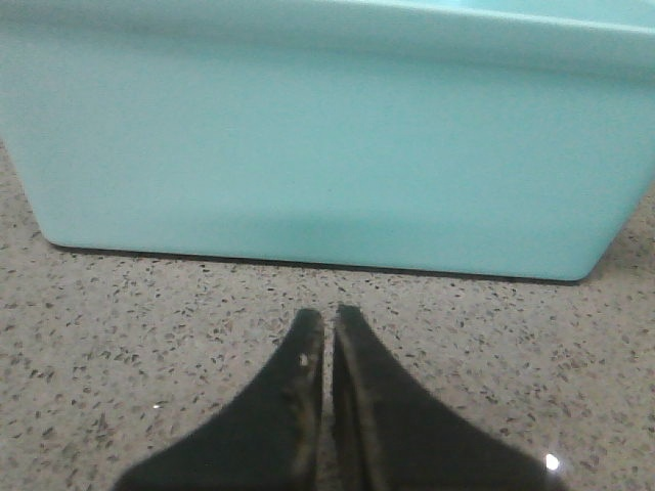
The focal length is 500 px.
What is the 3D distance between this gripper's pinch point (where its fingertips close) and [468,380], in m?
0.07

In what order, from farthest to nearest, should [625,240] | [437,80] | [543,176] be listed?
[625,240]
[543,176]
[437,80]

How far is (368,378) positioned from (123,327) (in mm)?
119

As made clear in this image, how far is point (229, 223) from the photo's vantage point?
0.607 ft

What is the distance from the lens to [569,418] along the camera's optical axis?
0.526 feet

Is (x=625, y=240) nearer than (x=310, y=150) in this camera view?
No

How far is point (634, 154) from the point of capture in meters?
0.17

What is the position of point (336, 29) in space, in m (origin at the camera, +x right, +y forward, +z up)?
(0.002, 0.137, 0.053)

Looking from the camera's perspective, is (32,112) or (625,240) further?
(625,240)

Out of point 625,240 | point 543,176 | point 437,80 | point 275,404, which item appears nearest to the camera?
point 275,404

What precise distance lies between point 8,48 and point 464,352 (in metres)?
0.17

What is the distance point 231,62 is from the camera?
5.67 inches

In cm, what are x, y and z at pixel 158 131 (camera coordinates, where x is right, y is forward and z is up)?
(-5.3, 15.9, 2.9)

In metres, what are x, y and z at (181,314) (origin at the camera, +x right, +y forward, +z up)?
(-0.051, 0.178, -0.031)

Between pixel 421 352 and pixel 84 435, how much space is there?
10.6 centimetres

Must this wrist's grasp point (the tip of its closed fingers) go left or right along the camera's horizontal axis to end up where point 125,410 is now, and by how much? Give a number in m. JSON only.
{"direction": "left", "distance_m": 0.058}

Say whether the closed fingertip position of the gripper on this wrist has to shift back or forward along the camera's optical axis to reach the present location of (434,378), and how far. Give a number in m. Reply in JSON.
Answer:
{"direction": "forward", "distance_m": 0.051}

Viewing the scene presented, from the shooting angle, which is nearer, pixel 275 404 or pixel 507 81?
pixel 275 404

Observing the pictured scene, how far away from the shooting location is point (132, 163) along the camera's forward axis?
16.7cm

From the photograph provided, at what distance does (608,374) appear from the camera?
176 mm

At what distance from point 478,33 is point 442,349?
0.10 meters

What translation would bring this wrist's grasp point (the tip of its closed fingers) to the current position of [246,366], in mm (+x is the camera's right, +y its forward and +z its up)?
(-26, 47, -13)

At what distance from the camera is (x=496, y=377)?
17.0cm

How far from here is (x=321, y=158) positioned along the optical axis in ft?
0.54

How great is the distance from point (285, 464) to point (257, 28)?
0.12m

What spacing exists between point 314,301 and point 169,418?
0.215 ft

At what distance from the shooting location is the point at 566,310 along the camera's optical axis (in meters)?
0.20
